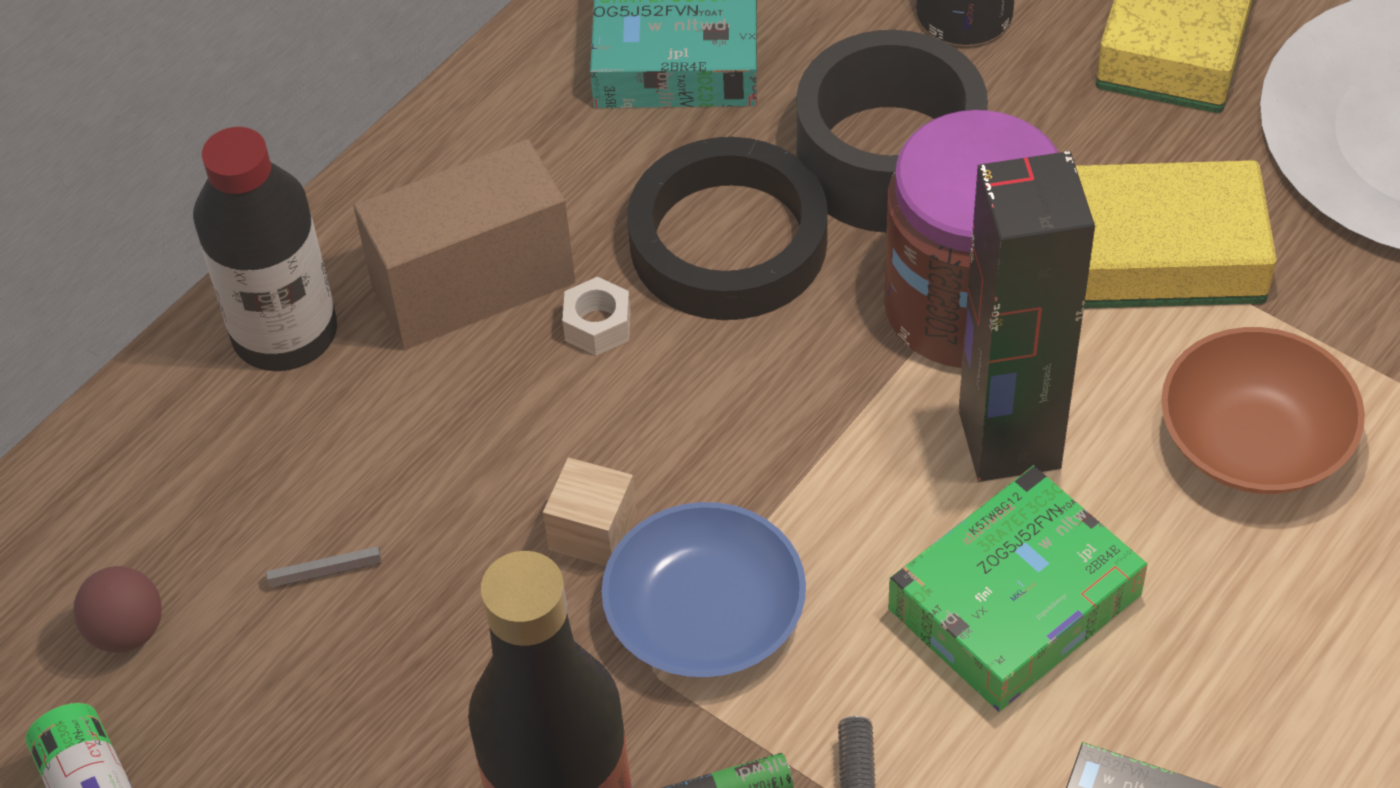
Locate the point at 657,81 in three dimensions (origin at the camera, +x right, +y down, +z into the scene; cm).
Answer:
(-2.3, -16.6, 134.6)

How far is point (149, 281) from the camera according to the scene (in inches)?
98.19

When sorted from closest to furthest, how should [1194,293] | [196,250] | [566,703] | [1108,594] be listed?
[566,703] → [1108,594] → [1194,293] → [196,250]

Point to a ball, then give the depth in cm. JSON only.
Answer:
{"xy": [117, 609], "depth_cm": 114.8}

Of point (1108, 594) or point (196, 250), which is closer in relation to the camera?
point (1108, 594)

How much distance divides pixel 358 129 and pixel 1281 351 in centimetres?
153.2

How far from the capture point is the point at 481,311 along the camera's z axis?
1.278m

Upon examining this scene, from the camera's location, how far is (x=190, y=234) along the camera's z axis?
2.527m

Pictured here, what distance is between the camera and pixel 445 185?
1.250m

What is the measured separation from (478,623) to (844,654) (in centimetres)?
17.0

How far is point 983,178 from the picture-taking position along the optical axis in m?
1.085

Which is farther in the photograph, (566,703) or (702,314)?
(702,314)

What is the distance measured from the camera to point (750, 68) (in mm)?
1338

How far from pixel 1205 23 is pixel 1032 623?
0.379 meters

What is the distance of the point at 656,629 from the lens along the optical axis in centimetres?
116.8

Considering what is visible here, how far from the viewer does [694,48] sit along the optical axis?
4.420 ft

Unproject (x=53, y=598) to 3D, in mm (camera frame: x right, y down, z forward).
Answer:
(-305, 96, 1196)

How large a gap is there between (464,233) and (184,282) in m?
1.320

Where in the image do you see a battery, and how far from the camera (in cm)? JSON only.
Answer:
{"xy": [74, 750], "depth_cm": 111.1}
